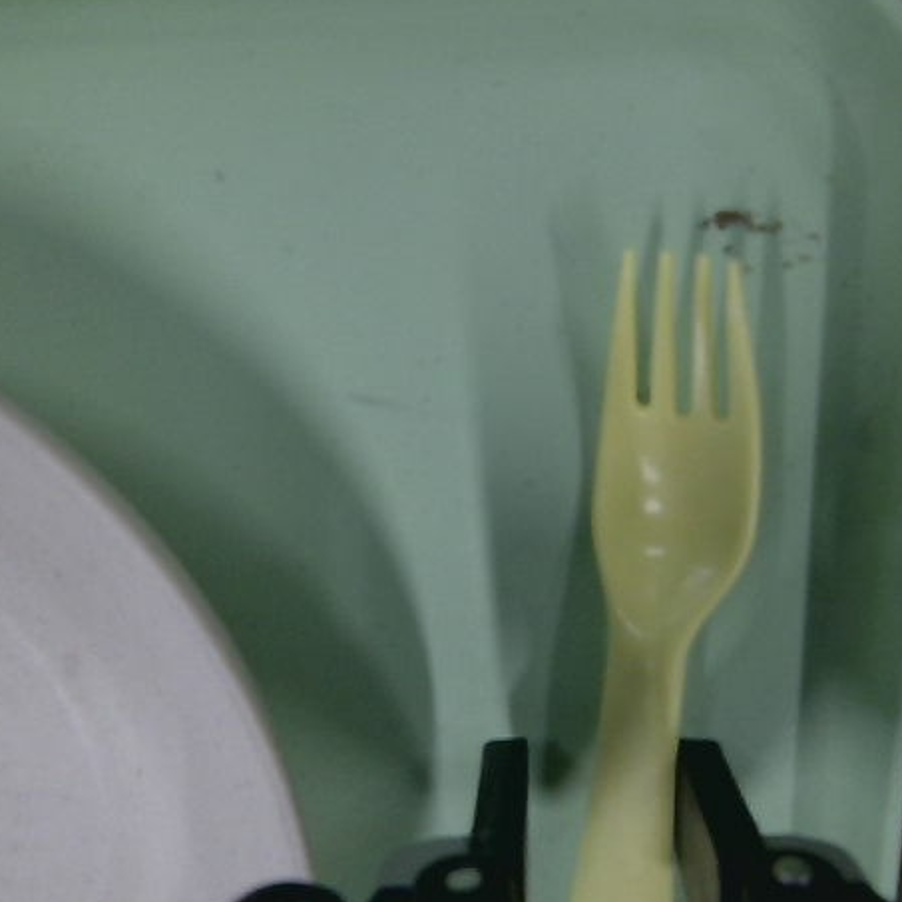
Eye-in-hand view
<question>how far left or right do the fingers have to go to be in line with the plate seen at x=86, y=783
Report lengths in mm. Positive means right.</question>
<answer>-89</answer>
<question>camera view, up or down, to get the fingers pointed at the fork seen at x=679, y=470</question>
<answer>up</answer>
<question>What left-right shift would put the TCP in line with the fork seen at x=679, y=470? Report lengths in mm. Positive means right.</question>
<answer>11</answer>
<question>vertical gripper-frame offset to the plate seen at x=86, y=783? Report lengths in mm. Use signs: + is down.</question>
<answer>-3</answer>
